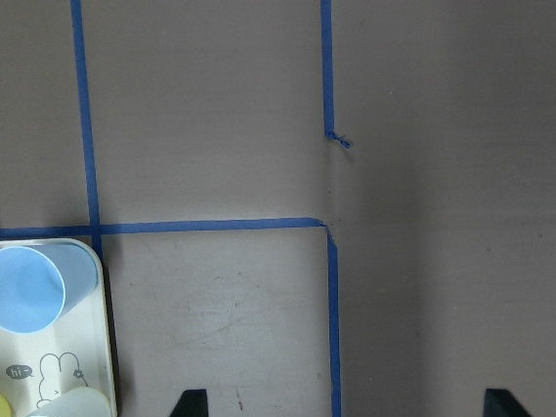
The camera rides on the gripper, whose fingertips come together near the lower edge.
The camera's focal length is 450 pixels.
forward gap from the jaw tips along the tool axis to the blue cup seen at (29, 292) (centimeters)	27.1
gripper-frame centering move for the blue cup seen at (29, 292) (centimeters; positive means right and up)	(-28.9, -2.8)
